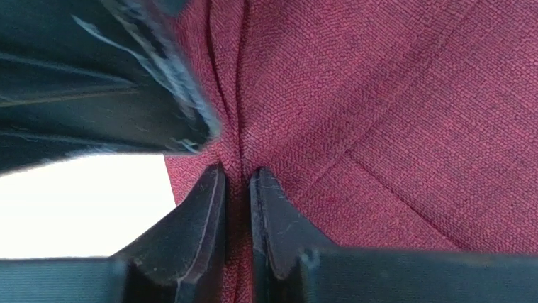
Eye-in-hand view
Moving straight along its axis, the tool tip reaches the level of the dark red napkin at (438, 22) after 0.03 meters.
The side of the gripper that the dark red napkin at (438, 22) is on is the right.
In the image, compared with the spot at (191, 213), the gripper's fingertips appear higher.
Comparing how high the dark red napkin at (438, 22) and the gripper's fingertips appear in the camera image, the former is higher.
